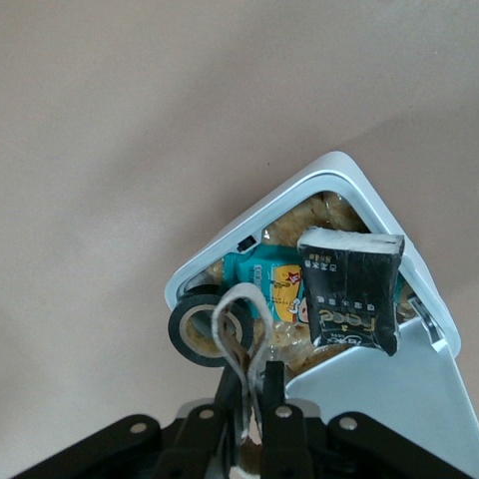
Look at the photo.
Taking horizontal pixel position as a number rising toward the right, does the black packet at (348, 291) score higher than the tape roll at (198, 330)? Yes
If I stand where the camera is, which way do I move my hand to go from the tape roll at (198, 330) to the black packet at (348, 291), right or left? Right
